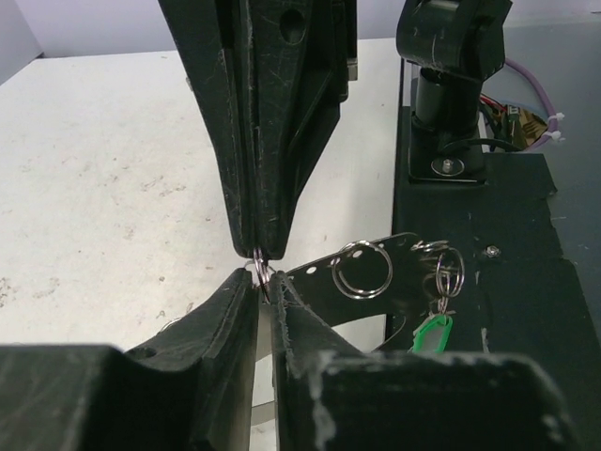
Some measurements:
How far from the camera would you say the point at [146, 96] is?
(1) 0.942 meters
(2) 0.606 meters
(2) 0.606 meters
Please report the distance between the lens and the point at [297, 71].
(1) 0.037 meters
(2) 0.132 meters
(3) 0.252 meters
(4) 0.070 meters
(2) 0.132 meters
how far away is the point at [465, 60] from the camera in this shot
(1) 0.520 meters
(2) 0.360 meters
(3) 0.249 meters
(2) 0.360 meters
Figure out whether the point at [235, 120] or the point at [170, 48] is nearer the camera.
(1) the point at [170, 48]
(2) the point at [235, 120]
(2) the point at [235, 120]
the depth at the point at [350, 118]?
(1) 0.498 meters
(2) 0.246 meters
(3) 2.033 meters
(4) 1.006 meters
(1) 0.498 meters
For this image, determine the depth of the point at [147, 91].
(1) 1.041 meters
(2) 0.617 meters
(2) 0.617 meters
